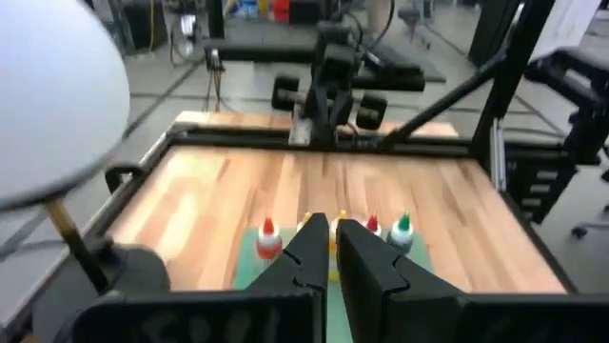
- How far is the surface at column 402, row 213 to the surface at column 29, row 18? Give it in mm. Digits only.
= 550
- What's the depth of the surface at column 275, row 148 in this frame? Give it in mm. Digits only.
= 728
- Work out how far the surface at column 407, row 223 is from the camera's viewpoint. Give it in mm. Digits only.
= 401
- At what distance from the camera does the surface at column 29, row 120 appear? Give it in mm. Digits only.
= 215
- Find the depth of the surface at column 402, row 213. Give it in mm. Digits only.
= 571
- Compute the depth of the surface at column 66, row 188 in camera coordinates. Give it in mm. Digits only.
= 237
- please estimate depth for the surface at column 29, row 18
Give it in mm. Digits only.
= 233
